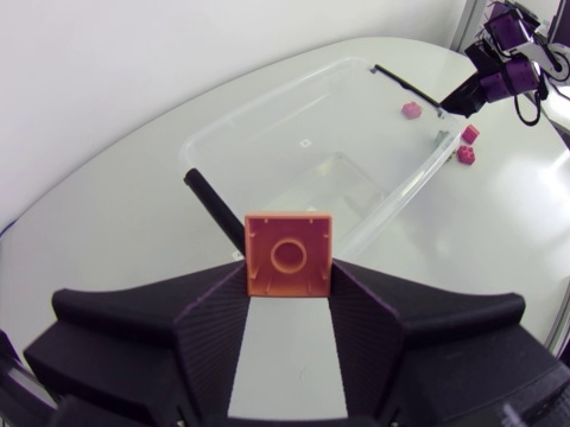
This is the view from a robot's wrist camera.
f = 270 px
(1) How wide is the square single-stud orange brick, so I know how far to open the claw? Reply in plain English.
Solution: Looks like 3.2 centimetres.
